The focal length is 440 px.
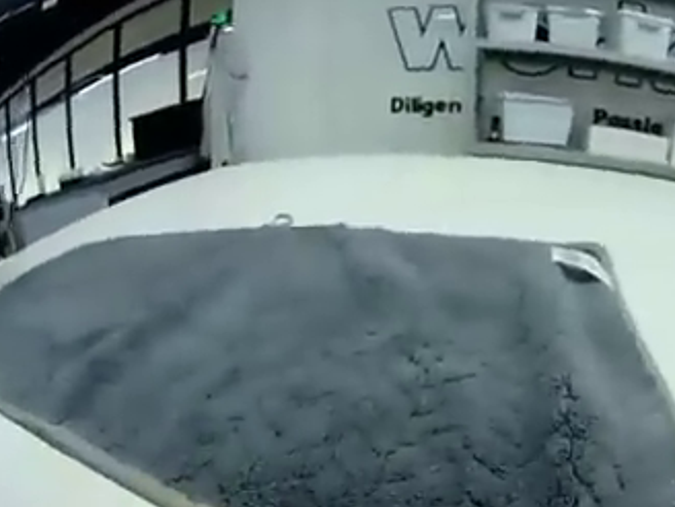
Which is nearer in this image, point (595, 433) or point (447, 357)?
point (595, 433)

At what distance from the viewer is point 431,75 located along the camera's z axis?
2.61m

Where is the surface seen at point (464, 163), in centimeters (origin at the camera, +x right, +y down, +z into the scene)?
(27.6, -21.0, 95.6)

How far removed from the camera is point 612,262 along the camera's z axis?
12.79 inches

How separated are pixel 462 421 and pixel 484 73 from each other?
272.8 cm

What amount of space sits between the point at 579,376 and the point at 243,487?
0.496ft

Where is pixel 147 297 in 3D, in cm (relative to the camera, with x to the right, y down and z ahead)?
(-15.4, 2.7, 32.7)

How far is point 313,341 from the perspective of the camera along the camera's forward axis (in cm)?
23.8

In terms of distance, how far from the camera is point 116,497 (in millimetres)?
149

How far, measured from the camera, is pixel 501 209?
1.738 ft

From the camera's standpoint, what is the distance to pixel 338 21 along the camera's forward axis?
2.67m

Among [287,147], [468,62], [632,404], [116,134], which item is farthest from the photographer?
[116,134]

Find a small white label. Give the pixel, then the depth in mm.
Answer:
[579,264], 292 mm

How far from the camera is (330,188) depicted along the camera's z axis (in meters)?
0.74

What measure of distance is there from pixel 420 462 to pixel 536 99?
2360 millimetres

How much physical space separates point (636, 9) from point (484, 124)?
4.277ft

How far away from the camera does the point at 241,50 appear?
2.81 metres

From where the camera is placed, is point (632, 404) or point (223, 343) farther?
point (223, 343)
